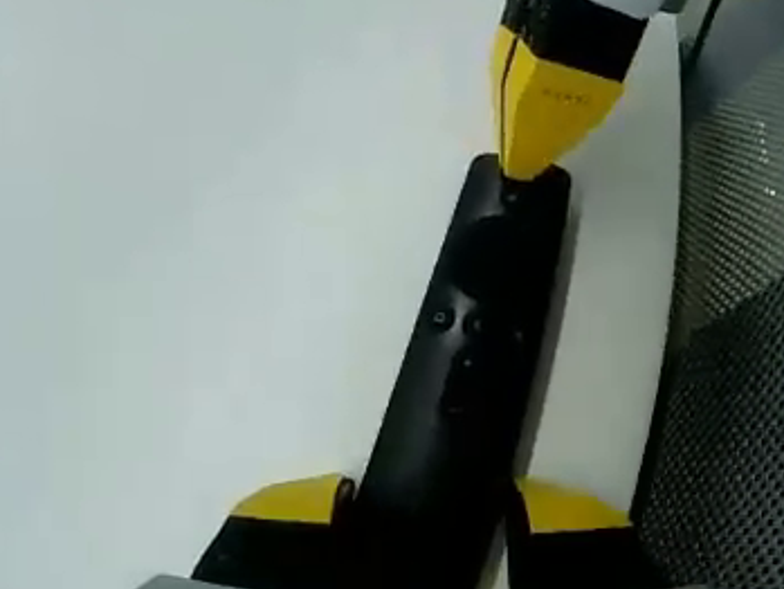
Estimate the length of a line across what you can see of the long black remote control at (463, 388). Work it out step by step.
Actual size: about 3.5 cm
Edge pixels: (400, 366), (523, 409)
Size in pixels = sqrt((523 - 400)^2 + (409 - 366)^2) = 130 px
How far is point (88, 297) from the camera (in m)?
0.158
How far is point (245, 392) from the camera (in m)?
0.141
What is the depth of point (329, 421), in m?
0.137
